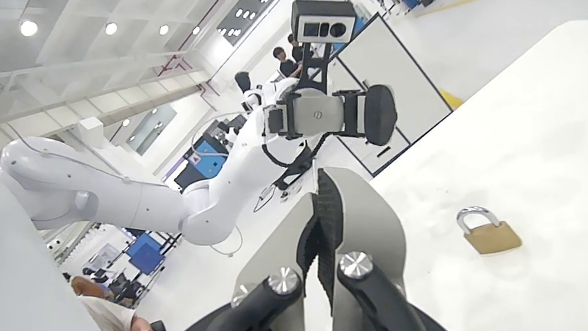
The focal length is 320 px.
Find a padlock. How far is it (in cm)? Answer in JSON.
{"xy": [494, 236], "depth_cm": 31.6}
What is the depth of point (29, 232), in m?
0.362
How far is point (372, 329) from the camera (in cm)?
7.8
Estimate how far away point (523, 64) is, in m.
0.549
